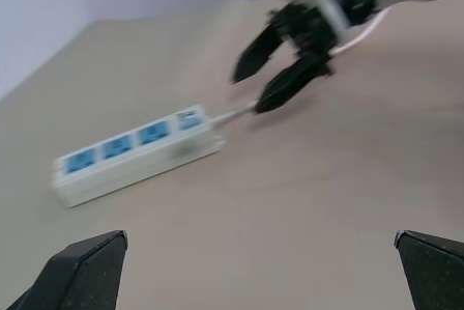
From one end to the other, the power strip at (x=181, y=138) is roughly 17.6 centimeters.
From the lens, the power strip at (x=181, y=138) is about 41.0 centimeters away.
